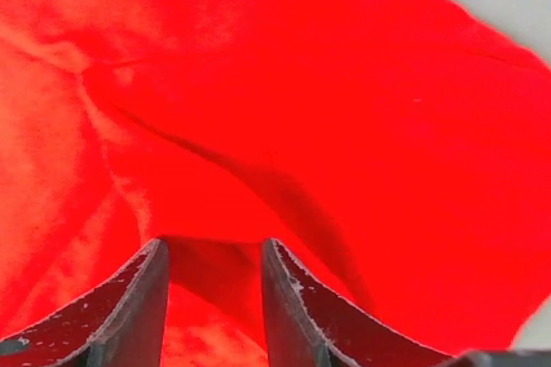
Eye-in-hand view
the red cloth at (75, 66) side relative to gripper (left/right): left
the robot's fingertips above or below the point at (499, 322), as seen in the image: above
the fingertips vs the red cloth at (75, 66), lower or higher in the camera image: lower
